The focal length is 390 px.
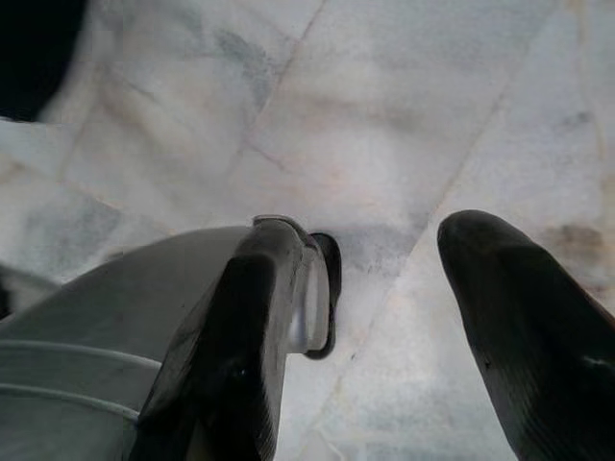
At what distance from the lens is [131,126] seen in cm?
62.2

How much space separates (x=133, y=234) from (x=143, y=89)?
23.4 centimetres

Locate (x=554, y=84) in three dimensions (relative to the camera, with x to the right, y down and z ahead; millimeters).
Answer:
(361, -207, 569)

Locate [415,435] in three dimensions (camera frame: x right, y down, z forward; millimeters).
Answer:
(169, 335, 617)

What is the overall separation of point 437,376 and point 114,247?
0.563 metres

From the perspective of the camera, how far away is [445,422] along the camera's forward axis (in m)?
0.612

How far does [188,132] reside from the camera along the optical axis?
24.20 inches

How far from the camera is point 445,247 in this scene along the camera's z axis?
100mm

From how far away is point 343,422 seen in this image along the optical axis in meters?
0.626

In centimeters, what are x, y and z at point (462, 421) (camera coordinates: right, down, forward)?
(24.2, 30.9, 61.1)

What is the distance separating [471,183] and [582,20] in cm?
27.8

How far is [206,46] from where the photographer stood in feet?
1.988

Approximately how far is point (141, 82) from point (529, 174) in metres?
0.618

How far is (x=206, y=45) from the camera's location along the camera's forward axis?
1.988 ft

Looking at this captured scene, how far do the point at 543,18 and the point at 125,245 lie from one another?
2.393ft

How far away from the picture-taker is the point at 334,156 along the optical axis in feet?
1.962

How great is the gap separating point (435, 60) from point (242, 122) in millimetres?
306

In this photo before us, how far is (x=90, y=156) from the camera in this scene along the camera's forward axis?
0.629m
